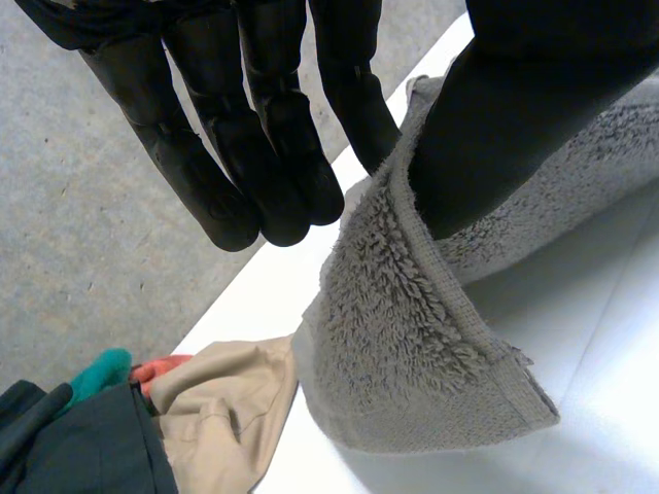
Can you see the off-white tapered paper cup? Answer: No
Where in the image do you see the beige cloth, and how far from the camera (in centimeters)? Answer: (227, 391), 33 cm
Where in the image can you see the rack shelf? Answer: This photo doesn't show any rack shelf.
